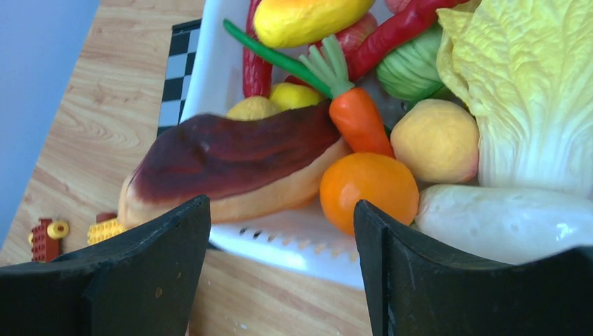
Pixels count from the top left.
Q: Which one's closer to the fingers, the round orange fruit or the white rigid plastic tub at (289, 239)? Answer in a sentence.
A: Weighing the round orange fruit against the white rigid plastic tub, the one closer to the hand is the white rigid plastic tub.
